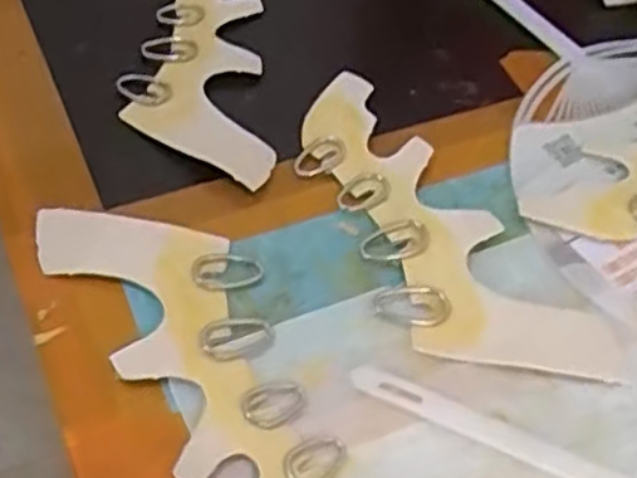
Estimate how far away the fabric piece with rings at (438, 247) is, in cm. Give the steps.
Edge pixels: (323, 90), (612, 383)
Physical span ~ 20.0 cm
Span in pixels = sqrt((612 - 323)**2 + (383 - 90)**2) = 412 px
Focal length ~ 840 px
Depth = focal length * physical span / span in pixels = 840 * 20.0 / 412 = 40.8 cm
